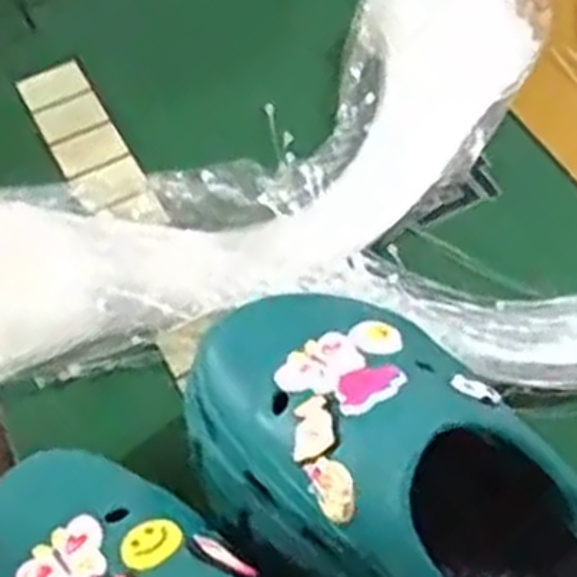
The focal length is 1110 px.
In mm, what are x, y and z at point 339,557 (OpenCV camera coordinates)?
(19, 101, 412)

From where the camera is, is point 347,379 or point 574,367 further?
point 574,367

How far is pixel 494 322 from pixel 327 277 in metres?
0.081

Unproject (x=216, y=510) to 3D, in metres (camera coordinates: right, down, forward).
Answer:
(-0.030, 0.093, 0.464)

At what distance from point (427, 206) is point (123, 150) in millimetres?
184

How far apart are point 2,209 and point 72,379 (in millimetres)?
105

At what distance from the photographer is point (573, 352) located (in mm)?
519

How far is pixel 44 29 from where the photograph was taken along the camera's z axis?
73.0cm

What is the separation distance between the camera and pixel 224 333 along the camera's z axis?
1.555 feet

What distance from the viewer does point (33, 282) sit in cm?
55.8

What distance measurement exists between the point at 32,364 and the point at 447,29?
290 mm

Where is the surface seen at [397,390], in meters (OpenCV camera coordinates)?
(0.041, 0.038, 0.411)

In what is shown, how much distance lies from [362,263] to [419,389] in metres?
0.119

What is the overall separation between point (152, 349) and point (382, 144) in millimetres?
164

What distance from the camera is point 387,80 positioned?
604 mm

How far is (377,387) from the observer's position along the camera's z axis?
1.350ft

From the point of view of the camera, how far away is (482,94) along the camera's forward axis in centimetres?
61.2

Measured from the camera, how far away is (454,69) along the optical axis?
0.614 m

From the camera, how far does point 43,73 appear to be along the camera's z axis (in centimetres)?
68.7
